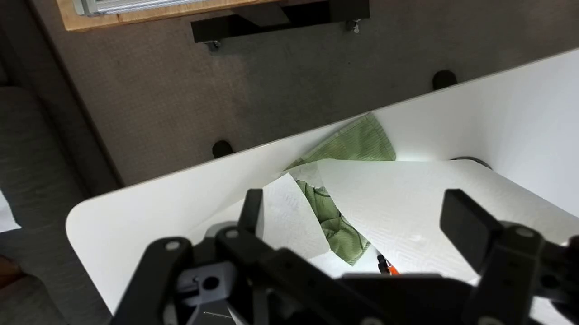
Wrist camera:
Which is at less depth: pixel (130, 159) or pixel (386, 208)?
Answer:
pixel (386, 208)
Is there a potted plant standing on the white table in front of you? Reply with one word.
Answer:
No
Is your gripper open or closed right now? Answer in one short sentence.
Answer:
My gripper is open, with its two fingers wide apart.
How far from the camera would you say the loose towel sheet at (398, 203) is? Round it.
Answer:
0.5 meters
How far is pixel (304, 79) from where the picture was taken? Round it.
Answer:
1.4 meters
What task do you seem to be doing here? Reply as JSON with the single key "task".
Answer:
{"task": "handling a cloth and paper sheets on a white table"}
